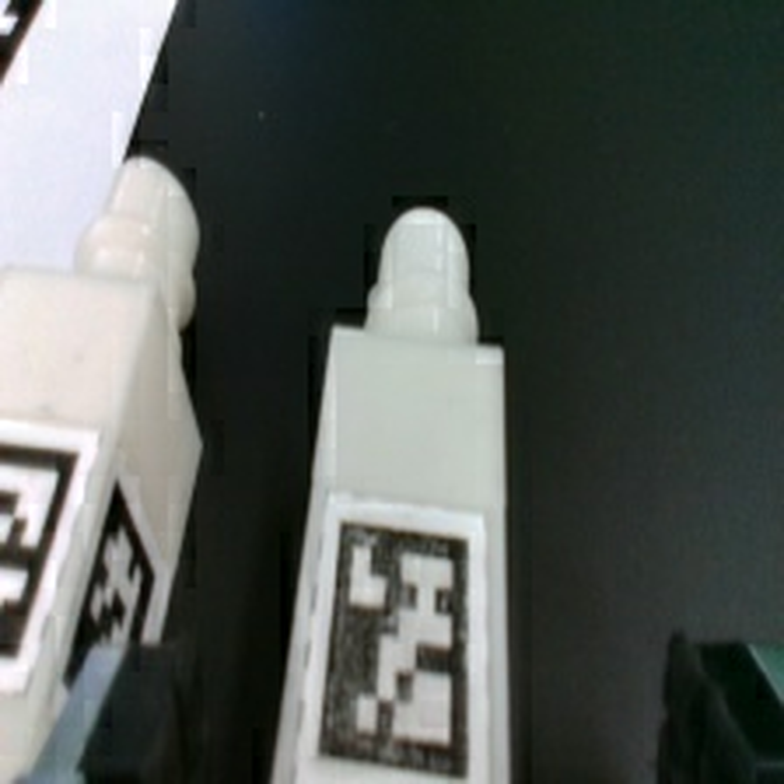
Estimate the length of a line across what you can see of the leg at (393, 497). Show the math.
Real size ≈ 3.0 cm
Edge pixels: (313, 497), (505, 497)
Apparent size = 505 − 313 = 192 px
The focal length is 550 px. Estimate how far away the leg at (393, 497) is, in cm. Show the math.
Depth = focal length × real size ÷ apparent size = 550 × 3.0 ÷ 192 = 8.6 cm
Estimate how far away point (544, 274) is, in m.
0.144
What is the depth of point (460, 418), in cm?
9.1
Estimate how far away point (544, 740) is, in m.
0.101
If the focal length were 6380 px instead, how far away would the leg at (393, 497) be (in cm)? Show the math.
Depth = focal length × real size ÷ apparent size = 6380 × 3.0 ÷ 192 = 99.7 cm
